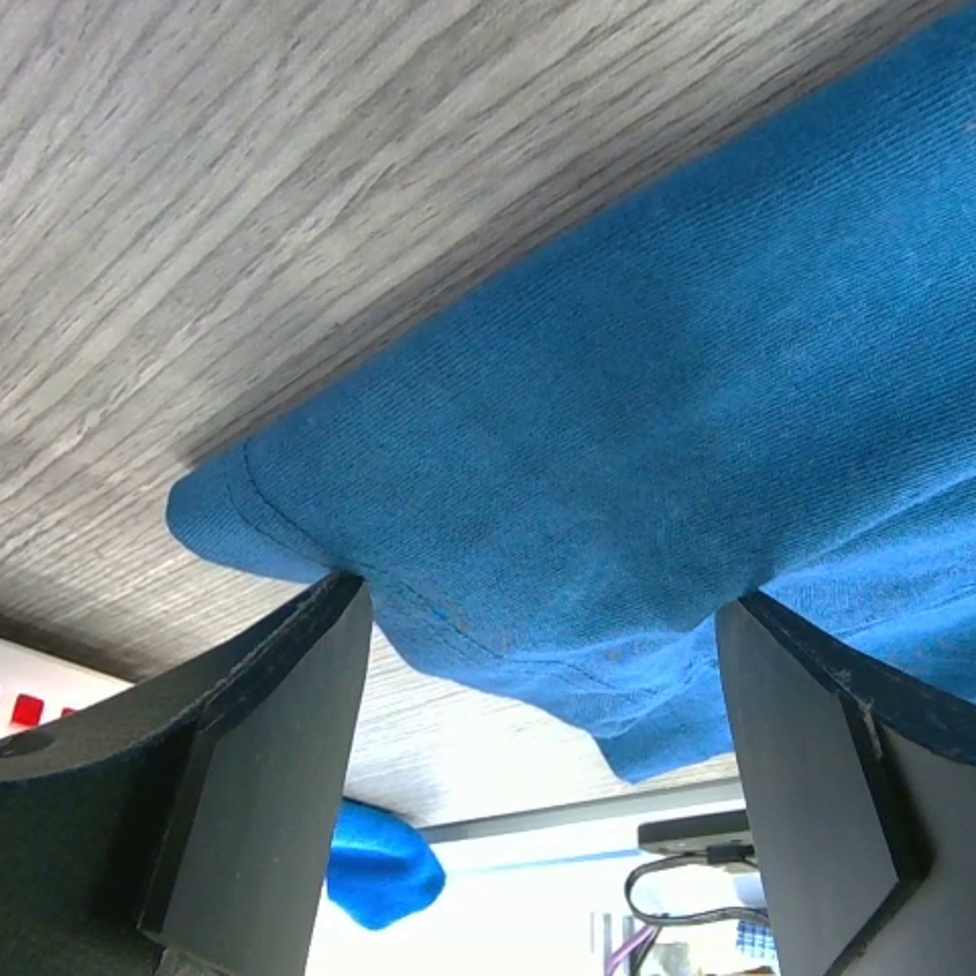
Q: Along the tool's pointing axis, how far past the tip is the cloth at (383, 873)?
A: Approximately 2.1 cm.
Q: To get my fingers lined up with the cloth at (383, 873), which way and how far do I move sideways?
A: 8.0 cm to the left.
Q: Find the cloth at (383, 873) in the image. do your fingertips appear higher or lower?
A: Higher.
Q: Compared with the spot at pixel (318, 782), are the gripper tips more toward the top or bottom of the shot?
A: Top.
